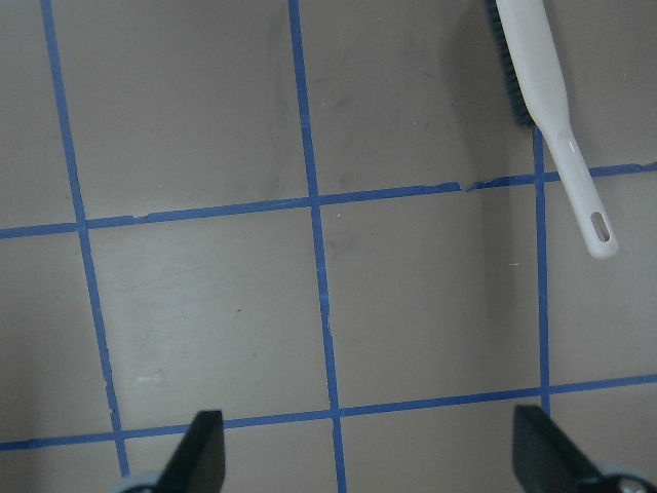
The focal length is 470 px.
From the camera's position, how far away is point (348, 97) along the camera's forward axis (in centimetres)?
48.6

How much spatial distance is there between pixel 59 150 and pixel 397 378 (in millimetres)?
435

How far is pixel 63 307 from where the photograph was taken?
512 millimetres

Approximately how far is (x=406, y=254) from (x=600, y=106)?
25.3 centimetres

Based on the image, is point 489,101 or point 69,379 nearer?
point 489,101

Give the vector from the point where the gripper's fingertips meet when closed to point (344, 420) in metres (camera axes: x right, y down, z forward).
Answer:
(0.000, 0.141, 0.379)

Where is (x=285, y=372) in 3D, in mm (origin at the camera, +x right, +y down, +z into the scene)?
(-54, 144, 528)

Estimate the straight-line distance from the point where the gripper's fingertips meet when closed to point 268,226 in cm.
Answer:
36.2

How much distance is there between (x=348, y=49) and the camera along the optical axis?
18.84 inches

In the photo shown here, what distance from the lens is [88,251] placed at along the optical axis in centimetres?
50.3

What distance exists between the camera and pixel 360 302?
1.701ft

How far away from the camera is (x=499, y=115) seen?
49.2cm

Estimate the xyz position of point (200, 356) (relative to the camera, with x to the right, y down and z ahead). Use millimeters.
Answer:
(-148, 125, 524)

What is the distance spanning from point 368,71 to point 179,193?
0.232 metres

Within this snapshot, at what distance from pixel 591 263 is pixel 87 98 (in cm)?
55.9

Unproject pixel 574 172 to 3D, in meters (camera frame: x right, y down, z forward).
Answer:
(0.219, -0.065, 0.433)

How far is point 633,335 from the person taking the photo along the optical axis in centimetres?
53.1

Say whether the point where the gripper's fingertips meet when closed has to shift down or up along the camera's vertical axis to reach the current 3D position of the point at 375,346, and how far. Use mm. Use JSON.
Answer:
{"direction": "down", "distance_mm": 55}

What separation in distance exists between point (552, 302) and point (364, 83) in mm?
312

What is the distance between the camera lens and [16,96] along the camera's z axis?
47.8 cm

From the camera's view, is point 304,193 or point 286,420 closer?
point 304,193

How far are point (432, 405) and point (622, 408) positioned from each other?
22.0 cm

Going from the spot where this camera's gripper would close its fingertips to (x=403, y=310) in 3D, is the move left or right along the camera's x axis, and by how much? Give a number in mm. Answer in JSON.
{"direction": "right", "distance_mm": 65}

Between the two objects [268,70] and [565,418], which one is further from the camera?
[565,418]

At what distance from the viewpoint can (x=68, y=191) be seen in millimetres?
494
